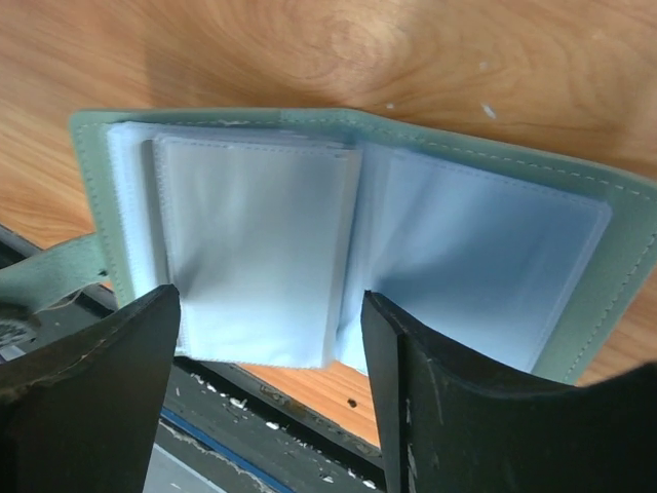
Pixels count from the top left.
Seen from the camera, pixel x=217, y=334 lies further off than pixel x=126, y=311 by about 4.3 cm.
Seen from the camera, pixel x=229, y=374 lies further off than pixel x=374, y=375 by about 11.5 cm.
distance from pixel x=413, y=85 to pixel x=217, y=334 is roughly 10.4 cm
